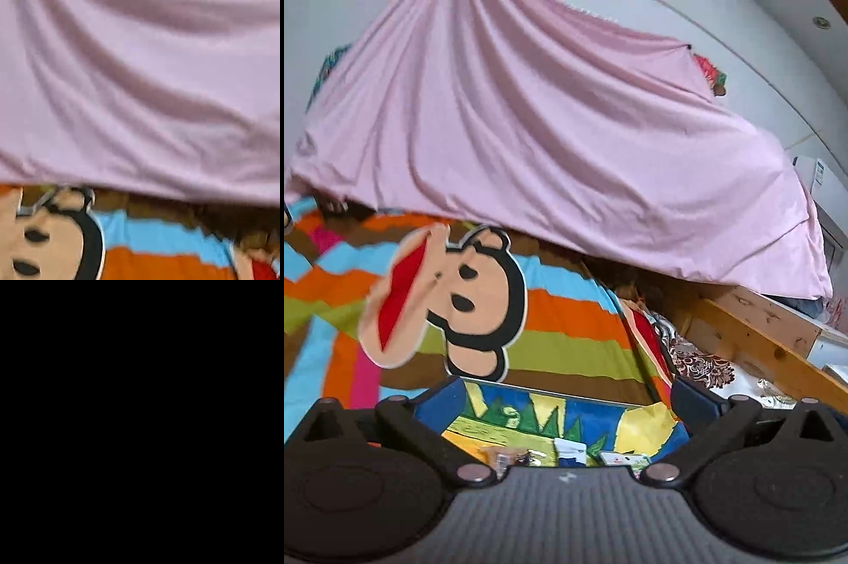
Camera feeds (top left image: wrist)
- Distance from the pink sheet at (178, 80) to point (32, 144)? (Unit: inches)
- Around 12.8 inches.
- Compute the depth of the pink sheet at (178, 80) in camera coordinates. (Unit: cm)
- Around 75.2 centimeters.
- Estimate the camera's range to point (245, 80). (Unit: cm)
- Around 71.1 centimeters.
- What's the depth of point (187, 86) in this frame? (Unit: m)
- Around 0.740 meters.
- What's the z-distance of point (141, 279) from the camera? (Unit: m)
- Around 0.554 meters.
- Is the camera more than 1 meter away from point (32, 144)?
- No.
